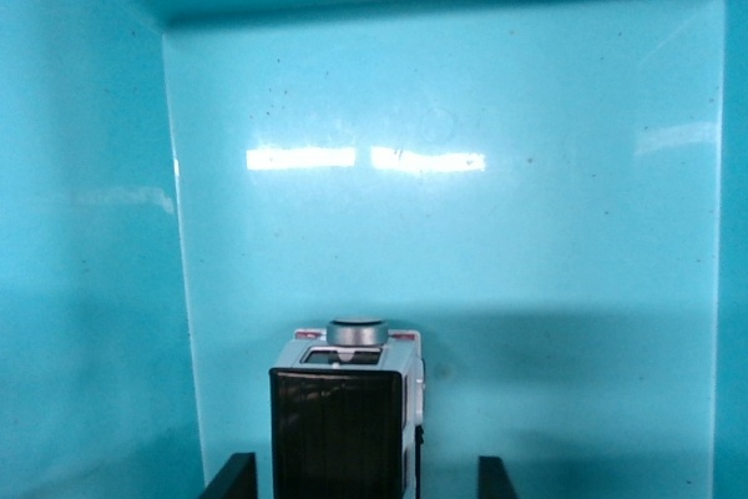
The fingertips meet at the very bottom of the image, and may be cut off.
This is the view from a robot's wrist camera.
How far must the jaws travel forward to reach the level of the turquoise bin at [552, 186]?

3.7 cm

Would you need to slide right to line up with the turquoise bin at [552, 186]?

yes

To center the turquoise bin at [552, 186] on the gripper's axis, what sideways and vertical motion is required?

right: 7.1 cm, then up: 10.1 cm

